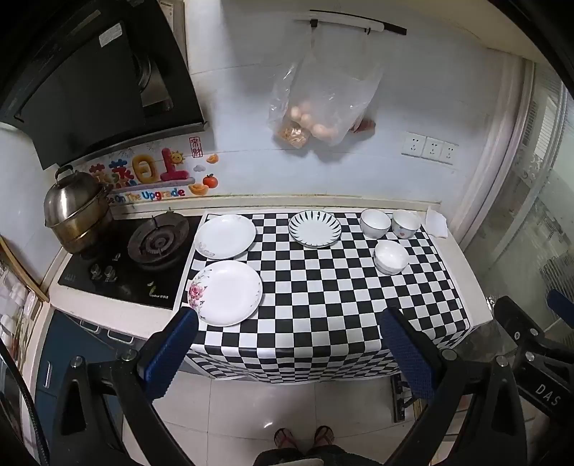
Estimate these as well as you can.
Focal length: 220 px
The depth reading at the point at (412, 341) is 8 centimetres.
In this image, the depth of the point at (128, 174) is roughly 73 centimetres.
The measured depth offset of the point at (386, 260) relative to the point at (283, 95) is 15 centimetres.
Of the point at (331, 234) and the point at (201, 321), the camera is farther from the point at (331, 234).
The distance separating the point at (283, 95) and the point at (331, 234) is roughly 47 centimetres.
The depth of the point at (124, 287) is 57 centimetres.
